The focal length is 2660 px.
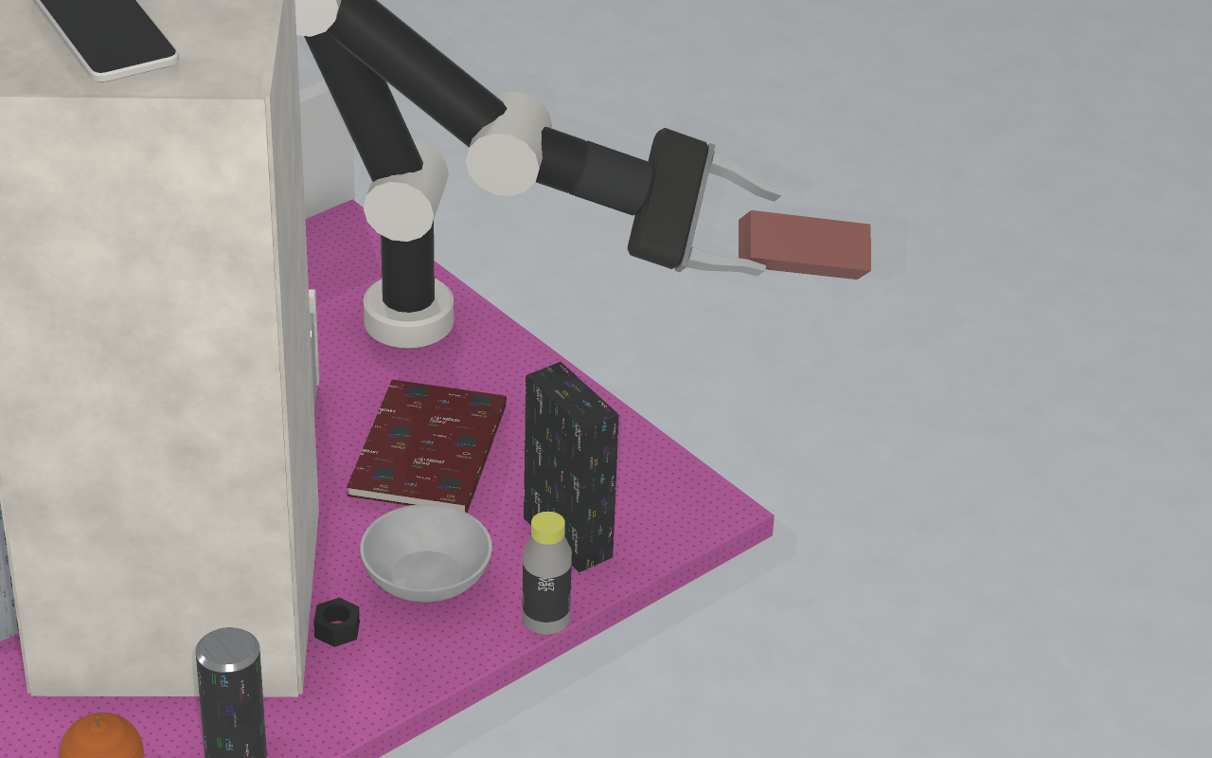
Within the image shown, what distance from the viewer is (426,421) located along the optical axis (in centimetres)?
264.8

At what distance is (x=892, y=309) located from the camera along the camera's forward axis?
4440mm

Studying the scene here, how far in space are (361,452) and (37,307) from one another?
0.57m

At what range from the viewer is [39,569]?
225.5 cm

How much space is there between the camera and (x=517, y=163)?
255.6 centimetres

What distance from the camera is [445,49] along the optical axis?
5055mm

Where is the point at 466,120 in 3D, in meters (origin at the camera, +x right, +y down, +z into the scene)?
(-0.134, -0.248, 2.559)

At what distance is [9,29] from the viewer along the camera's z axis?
2044 millimetres

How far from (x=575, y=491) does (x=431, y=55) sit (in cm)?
45.0

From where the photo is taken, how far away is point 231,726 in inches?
87.83

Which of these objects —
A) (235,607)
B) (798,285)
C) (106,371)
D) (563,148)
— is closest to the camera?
(106,371)

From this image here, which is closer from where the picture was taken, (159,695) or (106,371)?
(106,371)

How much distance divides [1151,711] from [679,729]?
26.07 inches

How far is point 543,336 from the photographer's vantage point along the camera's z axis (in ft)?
14.27

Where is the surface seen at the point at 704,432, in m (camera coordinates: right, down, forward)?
(0.153, 0.084, 4.167)

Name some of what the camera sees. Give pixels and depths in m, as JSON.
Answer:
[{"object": "nut", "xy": [336, 614], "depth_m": 2.428}, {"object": "box", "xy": [571, 460], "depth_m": 2.429}]

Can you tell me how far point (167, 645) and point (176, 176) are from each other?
489 millimetres

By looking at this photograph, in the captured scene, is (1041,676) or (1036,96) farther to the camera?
(1036,96)
